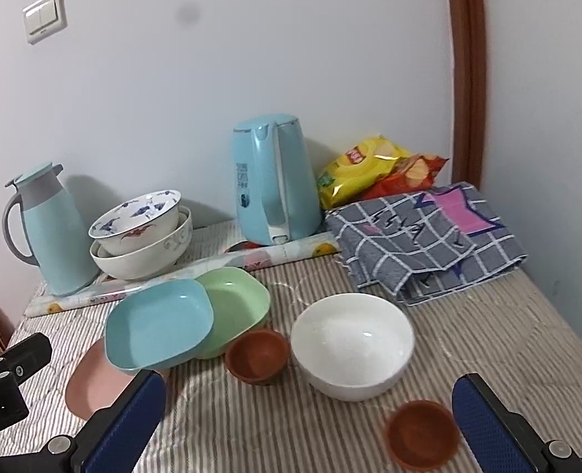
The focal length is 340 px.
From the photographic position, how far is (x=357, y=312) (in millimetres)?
367

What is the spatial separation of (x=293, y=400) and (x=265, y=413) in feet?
0.109

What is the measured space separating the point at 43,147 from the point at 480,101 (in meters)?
0.909

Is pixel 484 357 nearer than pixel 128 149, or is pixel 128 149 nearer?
pixel 484 357

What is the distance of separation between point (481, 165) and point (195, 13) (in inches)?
26.32

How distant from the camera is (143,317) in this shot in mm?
419

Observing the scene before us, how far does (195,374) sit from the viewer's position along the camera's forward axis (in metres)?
0.374

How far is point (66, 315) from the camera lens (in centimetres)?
50.1

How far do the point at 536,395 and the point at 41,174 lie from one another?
794mm

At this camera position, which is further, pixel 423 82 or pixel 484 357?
pixel 423 82

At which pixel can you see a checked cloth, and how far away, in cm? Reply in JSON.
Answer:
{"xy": [429, 237], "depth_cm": 48.0}

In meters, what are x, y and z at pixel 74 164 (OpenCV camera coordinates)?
(-0.441, -0.159, 0.584)

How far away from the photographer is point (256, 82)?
0.587 meters

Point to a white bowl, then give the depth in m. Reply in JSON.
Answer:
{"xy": [352, 345], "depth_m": 0.358}

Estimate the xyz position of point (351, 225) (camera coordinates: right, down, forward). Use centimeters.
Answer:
(8.6, -1.6, 48.1)

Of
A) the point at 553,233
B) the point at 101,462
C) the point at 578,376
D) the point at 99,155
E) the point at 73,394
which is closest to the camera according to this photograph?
the point at 101,462

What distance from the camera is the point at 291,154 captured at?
1.689ft

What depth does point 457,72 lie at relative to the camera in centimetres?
60.7

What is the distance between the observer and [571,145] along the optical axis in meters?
0.393

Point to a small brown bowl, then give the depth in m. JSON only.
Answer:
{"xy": [256, 356], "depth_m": 0.379}
